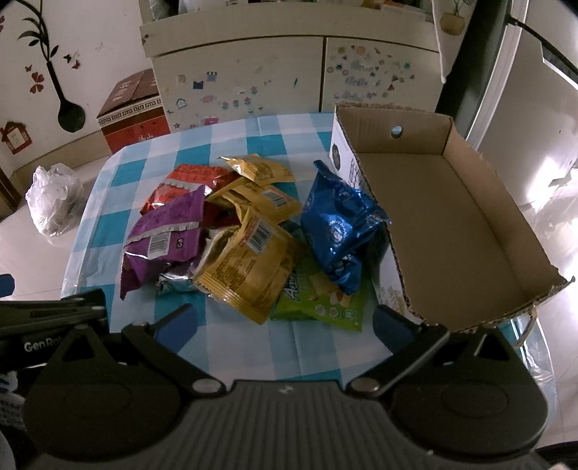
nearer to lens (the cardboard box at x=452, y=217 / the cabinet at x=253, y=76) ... the cardboard box
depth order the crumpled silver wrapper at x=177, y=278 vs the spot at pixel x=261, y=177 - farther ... the spot at pixel x=261, y=177
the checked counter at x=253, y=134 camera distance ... 39.3 centimetres
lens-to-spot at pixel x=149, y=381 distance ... 5.3 centimetres
